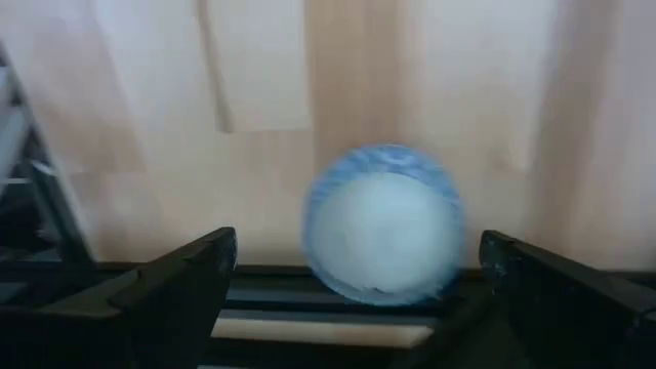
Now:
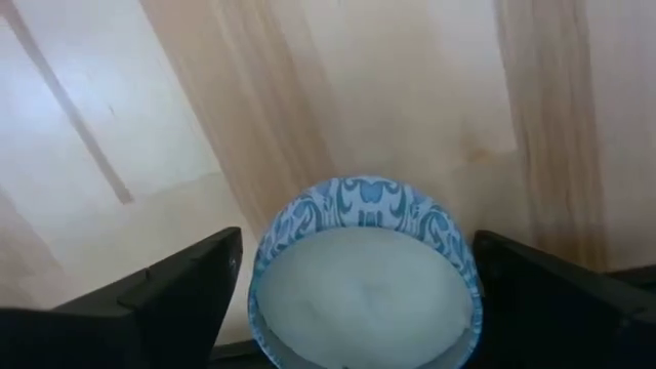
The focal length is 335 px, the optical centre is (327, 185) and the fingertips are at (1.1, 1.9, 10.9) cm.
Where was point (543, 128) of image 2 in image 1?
[548, 159]
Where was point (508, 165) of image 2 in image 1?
[519, 177]
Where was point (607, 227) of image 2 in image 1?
[572, 235]
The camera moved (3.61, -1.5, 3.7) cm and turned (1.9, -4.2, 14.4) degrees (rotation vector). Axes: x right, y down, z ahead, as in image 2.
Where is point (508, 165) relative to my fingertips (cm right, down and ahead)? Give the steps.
Same point in image 1: (519, 177)
Lens distortion: small
With the camera's turn undone = (519, 177) rotated by (-1.9, 4.2, -14.4) degrees = (545, 135)
Disparity in x = 545 - 508 = 37 px
Pixels from centre = 545 - 327 = 218 px
Depth = (focal length * move right - pixels from centre * move ahead) / disparity = (335 * 3.61 - 218 * 3.7) / 37 = (1209.35 - 806.6) / 37 = 402.75 / 37 = 10.9 cm
Right of the camera = (x - centre x) * depth / focal length = (508 - 327) * 10.9 / 335 = 5.9 cm
Down from the camera = (y - centre y) * depth / focal length = (165 - 185) * 10.9 / 335 = -0.7 cm
From the fingertips = (right, down, depth) - fingertips = (5.9, -0.7, 10.9) - (1.1, 1.9, 10.9) = (4.8, -2.6, 0.0) cm
Between the fingers? no
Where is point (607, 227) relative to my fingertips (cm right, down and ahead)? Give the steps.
Same point in image 1: (572, 235)
Lens distortion: small
With the camera's turn undone = (572, 235) rotated by (-1.9, 4.2, -14.4) degrees = (619, 180)
Disparity in y = 180 - 227 = -47 px
Pixels from centre = 180 - 185 = -5 px
Depth = (focal length * move down - pixels from centre * move ahead) / disparity = (335 * (-1.5) - (-5) * 3.7) / (-47) = (-502.5 - (-18.5)) / (-47) = -484 / (-47) = 10.3 cm
Right of the camera = (x - centre x) * depth / focal length = (607 - 327) * 10.3 / 335 = 8.6 cm
Down from the camera = (y - centre y) * depth / focal length = (227 - 185) * 10.3 / 335 = 1.3 cm
From the fingertips = (right, down, depth) - fingertips = (8.6, 1.3, 10.3) - (1.1, 1.9, 10.9) = (7.5, -0.6, -0.6) cm
Between the fingers? no
